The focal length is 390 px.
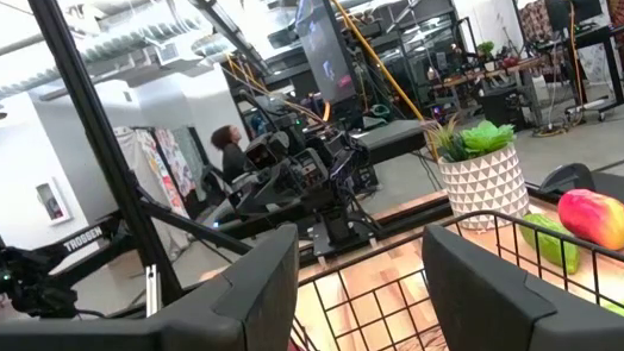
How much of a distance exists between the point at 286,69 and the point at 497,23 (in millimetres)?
2982

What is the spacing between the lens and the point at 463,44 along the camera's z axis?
5.448 meters

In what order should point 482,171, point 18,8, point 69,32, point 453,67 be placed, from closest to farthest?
point 482,171 < point 69,32 < point 18,8 < point 453,67

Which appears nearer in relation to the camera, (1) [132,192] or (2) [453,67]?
(1) [132,192]

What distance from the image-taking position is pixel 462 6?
5.450m

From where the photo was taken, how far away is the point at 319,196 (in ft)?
2.468

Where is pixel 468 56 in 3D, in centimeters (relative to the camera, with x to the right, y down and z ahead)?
(220.0, -167.1, 528.3)

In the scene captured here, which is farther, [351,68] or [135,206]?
[351,68]

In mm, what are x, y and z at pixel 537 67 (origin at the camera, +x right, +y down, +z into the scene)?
(2786, -1337, 4593)

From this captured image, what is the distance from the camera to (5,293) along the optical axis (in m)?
0.747

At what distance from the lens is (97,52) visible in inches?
196.89

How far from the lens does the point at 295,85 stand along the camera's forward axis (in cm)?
557.9

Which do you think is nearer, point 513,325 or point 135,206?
point 513,325

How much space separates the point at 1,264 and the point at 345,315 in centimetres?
65.4

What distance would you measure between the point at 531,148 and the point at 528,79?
3.708 feet

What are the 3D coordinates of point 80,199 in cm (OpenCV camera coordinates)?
(-305.2, 31.4, 520.1)

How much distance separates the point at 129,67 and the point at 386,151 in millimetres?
5238

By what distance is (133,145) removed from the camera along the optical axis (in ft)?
15.308

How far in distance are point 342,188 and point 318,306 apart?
0.252 metres

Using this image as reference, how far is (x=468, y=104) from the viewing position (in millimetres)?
5398

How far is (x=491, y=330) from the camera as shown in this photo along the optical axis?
7.0 centimetres

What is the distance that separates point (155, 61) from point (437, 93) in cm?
400.3

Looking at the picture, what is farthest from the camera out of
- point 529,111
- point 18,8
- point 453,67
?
point 453,67
